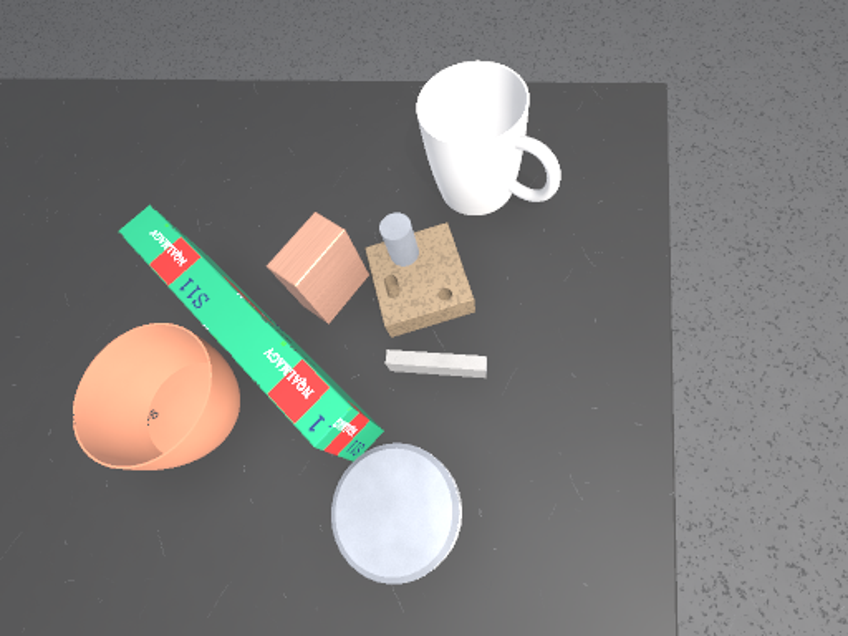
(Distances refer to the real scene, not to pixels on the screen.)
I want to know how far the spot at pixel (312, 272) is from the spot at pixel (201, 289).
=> 0.08 meters.
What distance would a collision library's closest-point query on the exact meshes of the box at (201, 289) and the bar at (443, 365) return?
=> 0.04 meters.
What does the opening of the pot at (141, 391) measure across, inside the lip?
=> 0.10 meters.
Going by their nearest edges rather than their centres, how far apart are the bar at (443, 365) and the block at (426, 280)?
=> 0.02 meters.
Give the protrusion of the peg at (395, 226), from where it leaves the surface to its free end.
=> 0.04 meters.
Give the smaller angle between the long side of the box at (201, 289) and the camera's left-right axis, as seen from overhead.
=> 44 deg.
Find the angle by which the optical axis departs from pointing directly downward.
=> 24 deg.
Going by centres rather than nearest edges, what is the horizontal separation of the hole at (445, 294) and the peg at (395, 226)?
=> 0.05 meters.
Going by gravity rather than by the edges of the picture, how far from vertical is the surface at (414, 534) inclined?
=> 90 deg.
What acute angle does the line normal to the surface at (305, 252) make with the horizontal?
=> 90 deg.
